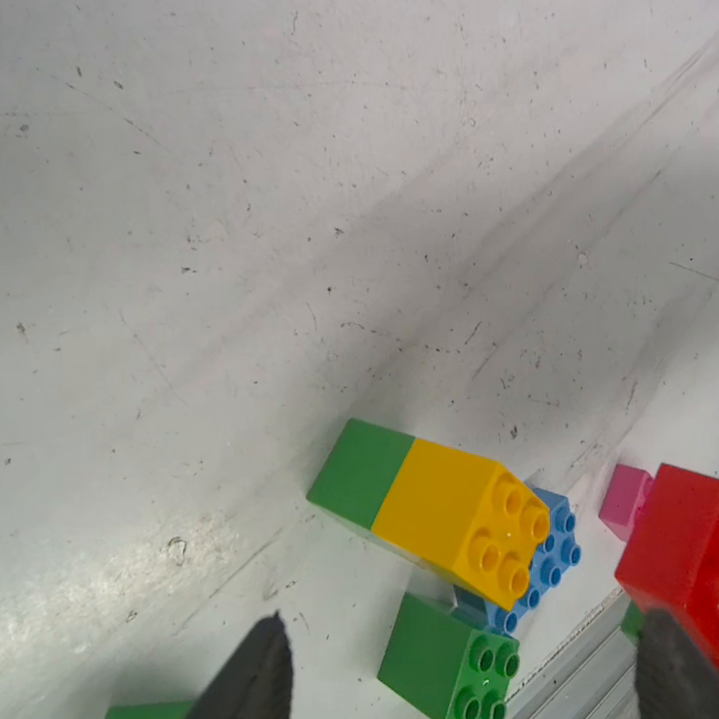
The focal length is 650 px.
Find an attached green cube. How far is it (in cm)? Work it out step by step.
Pixel: (447, 665)
Edge pixels: (389, 642), (505, 695)
Size in pixels = sqrt((505 - 389)^2 + (695 - 642)^2) = 128 px
Physical size: about 4.7 cm
Depth = focal length * physical size / size in pixels = 650 * 4.7 / 128 = 23.9 cm
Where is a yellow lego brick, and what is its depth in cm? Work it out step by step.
Pixel: (460, 515)
Edge pixels: (395, 479), (535, 553)
Size in pixels = sqrt((535 - 395)^2 + (553 - 479)^2) = 158 px
Physical size: about 4.7 cm
Depth = focal length * physical size / size in pixels = 650 * 4.7 / 158 = 19.3 cm
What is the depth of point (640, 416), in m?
0.396
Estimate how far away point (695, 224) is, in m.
0.443
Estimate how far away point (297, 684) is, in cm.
23.2
